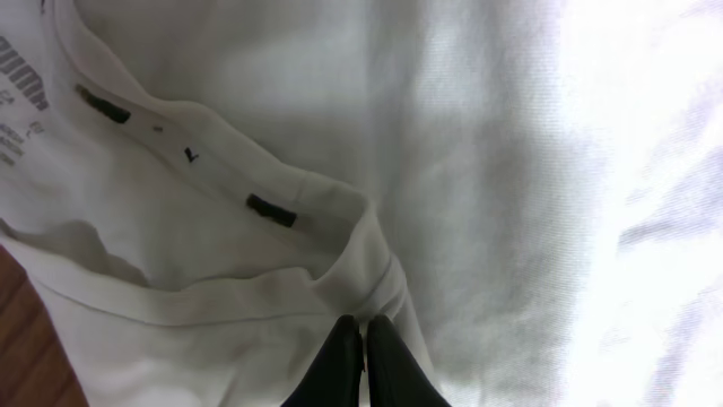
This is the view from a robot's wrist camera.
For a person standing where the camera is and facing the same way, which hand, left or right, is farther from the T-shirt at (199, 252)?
right

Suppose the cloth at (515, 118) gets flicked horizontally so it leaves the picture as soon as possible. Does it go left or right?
right

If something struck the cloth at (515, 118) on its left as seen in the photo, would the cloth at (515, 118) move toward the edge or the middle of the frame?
the edge

